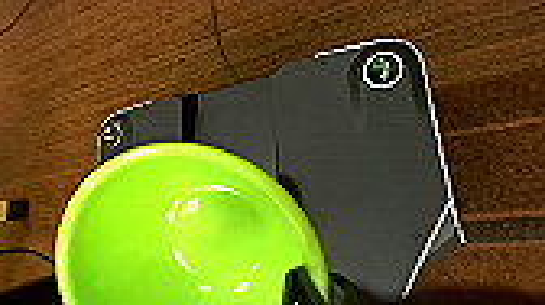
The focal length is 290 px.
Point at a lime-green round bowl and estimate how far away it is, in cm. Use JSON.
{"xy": [186, 231], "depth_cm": 15.9}
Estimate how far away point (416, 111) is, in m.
0.397
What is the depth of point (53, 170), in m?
1.032
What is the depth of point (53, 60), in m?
1.021
